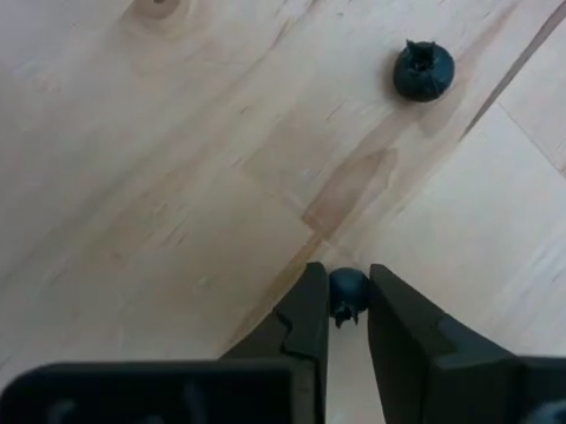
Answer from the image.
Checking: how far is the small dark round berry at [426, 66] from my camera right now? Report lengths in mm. 109
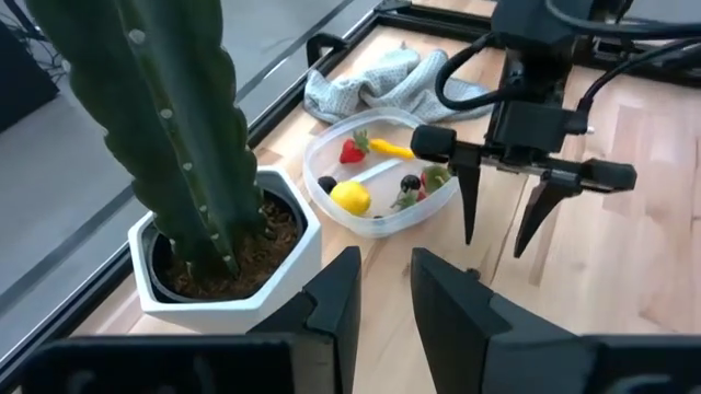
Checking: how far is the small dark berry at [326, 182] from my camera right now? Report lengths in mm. 457
